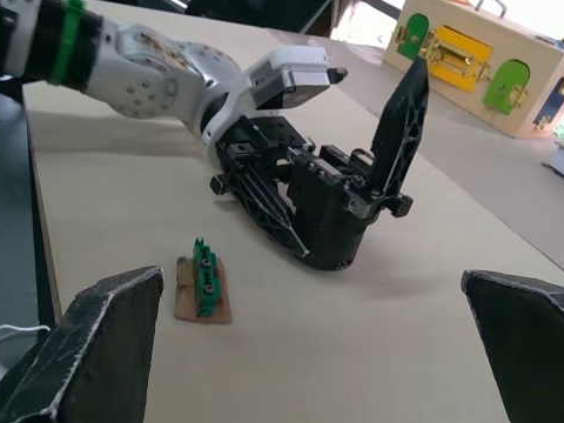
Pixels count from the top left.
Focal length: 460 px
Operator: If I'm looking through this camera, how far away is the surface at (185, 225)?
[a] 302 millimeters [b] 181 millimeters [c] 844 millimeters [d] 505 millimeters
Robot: [a] 302 millimeters
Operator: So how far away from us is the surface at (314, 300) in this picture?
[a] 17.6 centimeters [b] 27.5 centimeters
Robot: [b] 27.5 centimeters
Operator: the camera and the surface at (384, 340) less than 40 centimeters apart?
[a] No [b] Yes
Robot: [b] Yes
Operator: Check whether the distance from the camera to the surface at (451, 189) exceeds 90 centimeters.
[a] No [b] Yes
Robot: [a] No
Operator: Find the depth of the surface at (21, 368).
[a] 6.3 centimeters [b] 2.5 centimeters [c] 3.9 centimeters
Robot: [a] 6.3 centimeters
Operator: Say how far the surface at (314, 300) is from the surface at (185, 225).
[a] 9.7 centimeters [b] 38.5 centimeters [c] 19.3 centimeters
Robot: [a] 9.7 centimeters
